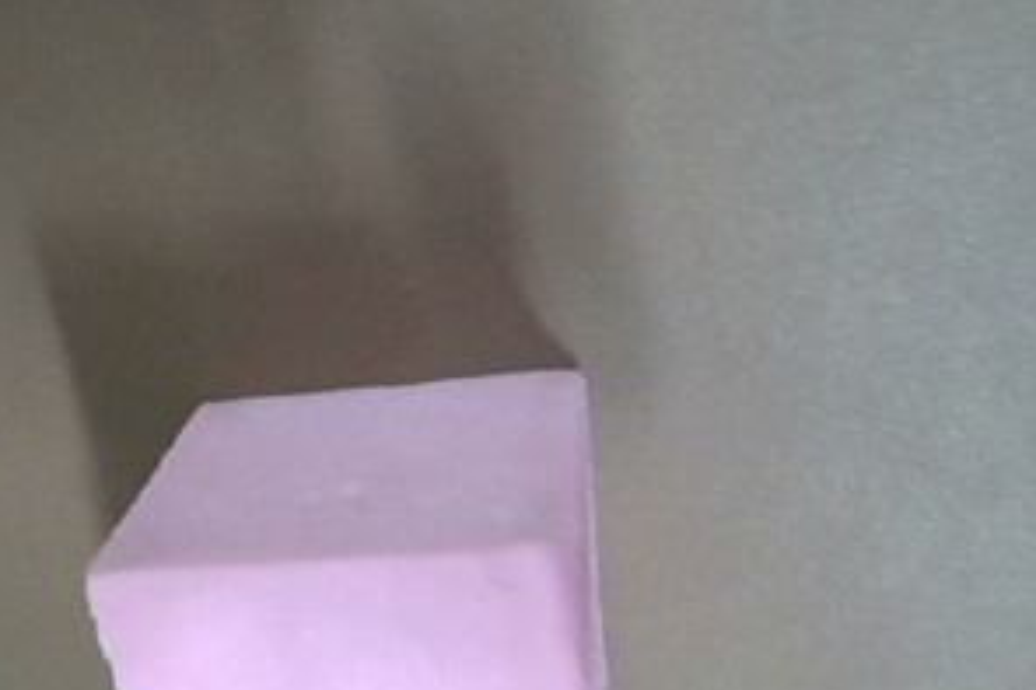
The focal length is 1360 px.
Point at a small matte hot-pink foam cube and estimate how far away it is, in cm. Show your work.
Position in the image: (344, 597)
Edge pixels: (116, 684), (601, 651)
Apparent size = √((601 − 116)² + (684 − 651)²) = 486 px
True size ≈ 5.8 cm
Distance = focal length × true size / apparent size = 1360 × 5.8 / 486 = 16.2 cm
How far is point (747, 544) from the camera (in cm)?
22.4
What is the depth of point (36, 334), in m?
0.218
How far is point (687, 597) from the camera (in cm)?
22.8
